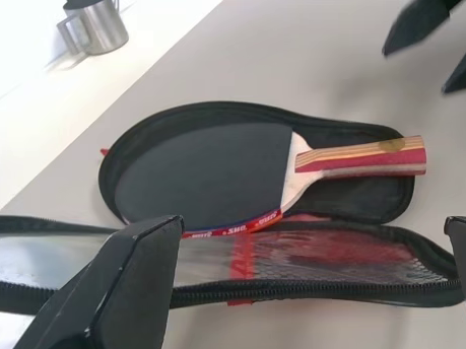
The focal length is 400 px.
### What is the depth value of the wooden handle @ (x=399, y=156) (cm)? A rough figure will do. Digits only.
29

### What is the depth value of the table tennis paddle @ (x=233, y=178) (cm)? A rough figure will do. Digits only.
33

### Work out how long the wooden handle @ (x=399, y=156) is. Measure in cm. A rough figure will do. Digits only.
9

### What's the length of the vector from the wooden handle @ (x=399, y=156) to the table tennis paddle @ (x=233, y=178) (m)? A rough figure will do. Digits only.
0.13

